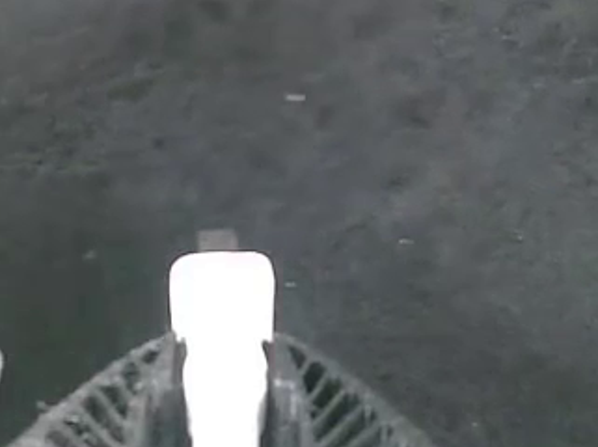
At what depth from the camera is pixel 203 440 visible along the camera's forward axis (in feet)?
0.382

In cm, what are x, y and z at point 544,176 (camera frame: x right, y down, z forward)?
(5.0, -1.0, 17.3)

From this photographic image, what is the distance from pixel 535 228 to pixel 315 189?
0.045 metres

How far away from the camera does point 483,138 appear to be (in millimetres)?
175

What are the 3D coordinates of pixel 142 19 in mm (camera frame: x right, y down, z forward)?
(-33, -44, 182)

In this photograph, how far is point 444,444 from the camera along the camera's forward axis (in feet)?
0.540

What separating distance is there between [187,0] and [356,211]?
0.191ft

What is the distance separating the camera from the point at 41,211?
0.576 feet

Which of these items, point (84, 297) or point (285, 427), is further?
point (84, 297)

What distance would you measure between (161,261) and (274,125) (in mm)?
37

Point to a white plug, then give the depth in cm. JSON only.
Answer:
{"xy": [220, 291], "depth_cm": 12.6}

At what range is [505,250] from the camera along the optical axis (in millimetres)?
171

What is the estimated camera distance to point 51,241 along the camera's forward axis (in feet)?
0.572

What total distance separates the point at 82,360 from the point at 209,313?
57 millimetres

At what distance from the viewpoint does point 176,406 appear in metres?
0.117

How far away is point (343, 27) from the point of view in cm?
18.0
